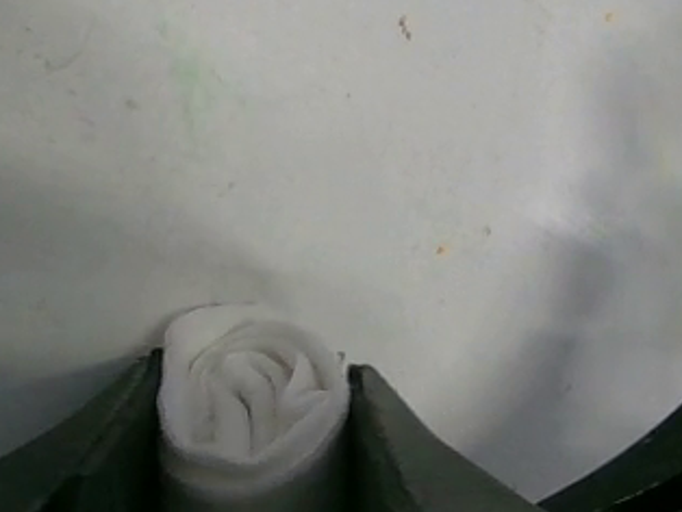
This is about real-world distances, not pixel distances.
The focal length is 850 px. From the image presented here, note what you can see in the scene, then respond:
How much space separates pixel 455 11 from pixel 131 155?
10.0cm

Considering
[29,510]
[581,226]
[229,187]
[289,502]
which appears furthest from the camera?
[581,226]

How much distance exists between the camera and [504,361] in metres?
0.251

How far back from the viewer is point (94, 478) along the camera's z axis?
90 millimetres

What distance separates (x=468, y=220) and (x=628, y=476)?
74 millimetres

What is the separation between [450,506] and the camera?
0.278ft

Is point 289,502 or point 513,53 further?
point 513,53

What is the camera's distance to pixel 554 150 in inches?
10.13

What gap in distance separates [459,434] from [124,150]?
0.136m

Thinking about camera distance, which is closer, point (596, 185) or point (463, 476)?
point (463, 476)

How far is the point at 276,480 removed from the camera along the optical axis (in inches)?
4.92

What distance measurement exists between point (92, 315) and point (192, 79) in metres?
0.045

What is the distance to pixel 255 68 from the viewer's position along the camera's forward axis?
0.527ft

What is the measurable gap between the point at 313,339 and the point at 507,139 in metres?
0.111

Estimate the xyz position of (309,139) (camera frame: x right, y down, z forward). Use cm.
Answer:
(-0.7, -2.4, 17.4)

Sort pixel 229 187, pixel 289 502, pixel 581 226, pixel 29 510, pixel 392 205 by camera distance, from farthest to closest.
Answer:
1. pixel 581 226
2. pixel 392 205
3. pixel 229 187
4. pixel 289 502
5. pixel 29 510

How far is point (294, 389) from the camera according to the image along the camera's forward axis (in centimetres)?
13.7

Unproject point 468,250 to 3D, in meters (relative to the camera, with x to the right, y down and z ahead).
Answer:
(0.033, -0.001, 0.227)

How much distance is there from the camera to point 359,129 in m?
0.186

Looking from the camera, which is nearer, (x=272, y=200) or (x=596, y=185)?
(x=272, y=200)

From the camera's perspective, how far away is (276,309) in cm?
17.3

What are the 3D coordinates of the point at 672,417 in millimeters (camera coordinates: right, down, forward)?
(79, 39, 207)

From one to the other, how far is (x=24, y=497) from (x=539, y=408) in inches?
8.43
